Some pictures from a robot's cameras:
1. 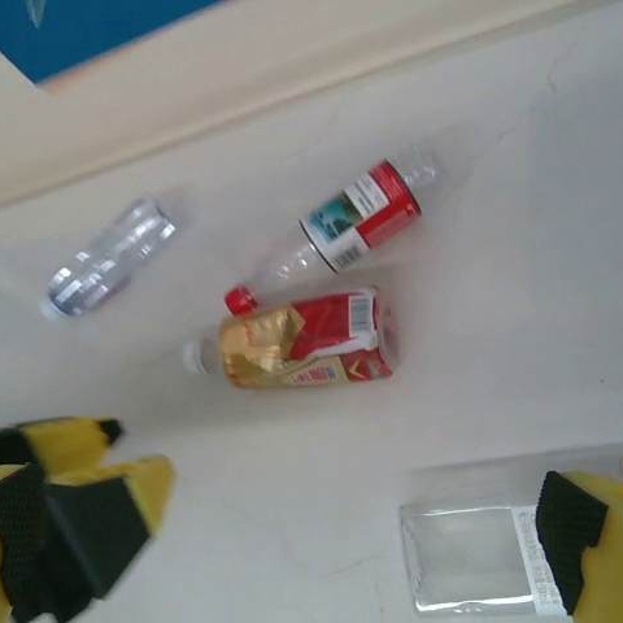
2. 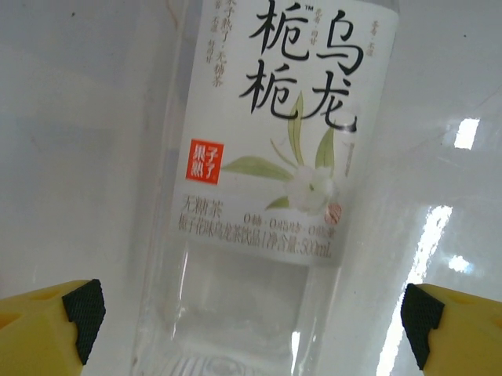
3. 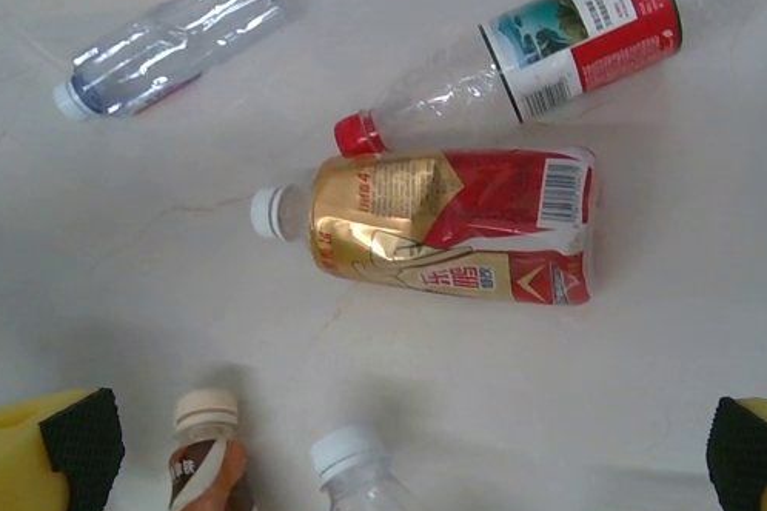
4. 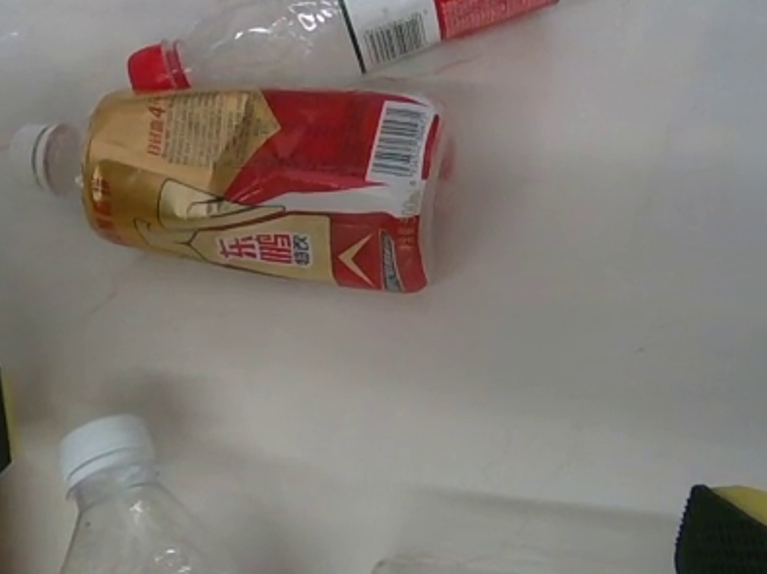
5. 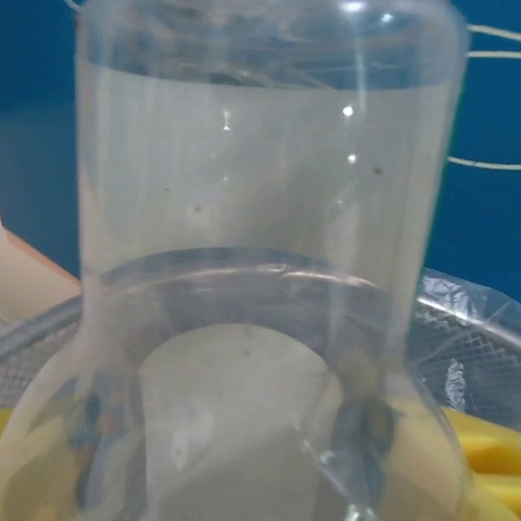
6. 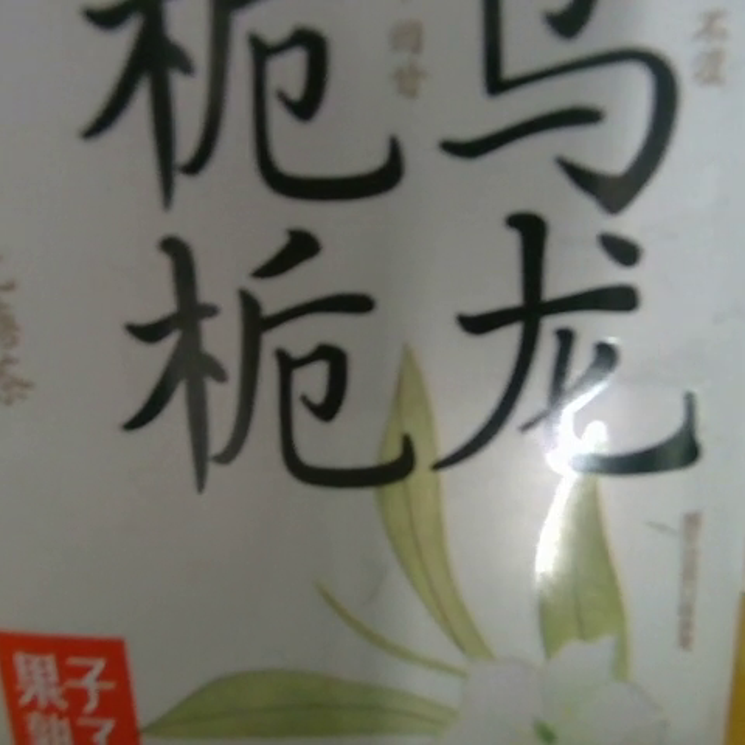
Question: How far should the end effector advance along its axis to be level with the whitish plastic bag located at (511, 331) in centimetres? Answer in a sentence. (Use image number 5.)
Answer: The remaining forward travel before the fingers are even with the whitish plastic bag located at (511, 331) is 6.0 cm.

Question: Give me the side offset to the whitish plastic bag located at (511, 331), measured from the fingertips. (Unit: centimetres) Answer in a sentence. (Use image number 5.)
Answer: The side-to-side move that centers the gripper on the whitish plastic bag located at (511, 331) is 10.5 cm to the right.

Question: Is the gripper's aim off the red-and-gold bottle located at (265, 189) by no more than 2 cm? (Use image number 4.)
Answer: no

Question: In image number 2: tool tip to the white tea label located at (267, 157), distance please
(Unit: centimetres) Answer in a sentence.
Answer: Distance from the claw tips to the white tea label located at (267, 157) is estimated at 4.3 cm.

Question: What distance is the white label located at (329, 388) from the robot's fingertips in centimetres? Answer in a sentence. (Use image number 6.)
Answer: The straight-line distance between the gripper tips and the white label located at (329, 388) is 6.8 cm.

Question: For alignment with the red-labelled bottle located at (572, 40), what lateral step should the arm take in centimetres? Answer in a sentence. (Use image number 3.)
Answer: Relative to the jaws, the side-to-side position of the red-labelled bottle located at (572, 40) is 7.9 cm to the right.

